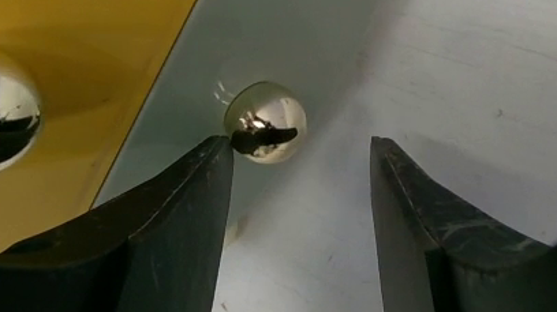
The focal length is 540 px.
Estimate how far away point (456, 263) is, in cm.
6.1
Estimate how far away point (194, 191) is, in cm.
10.9
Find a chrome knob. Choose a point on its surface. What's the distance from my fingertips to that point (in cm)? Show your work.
Where the fingertips would meet: pixel (299, 148), depth ≈ 14.9 cm
Chrome knob: pixel (266, 124), depth ≈ 15.1 cm
Forward = object depth - fingertip depth = 15.1 - 14.9 = 0.2 cm
Right of the fingertips ≈ -0.9 cm
Down from the fingertips ≈ -0.7 cm
Total distance = √(forward² + right² + down²) = √(0.2² + (-0.9)² + (-0.7)²) = 1.2 cm
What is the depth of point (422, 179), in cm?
10.8
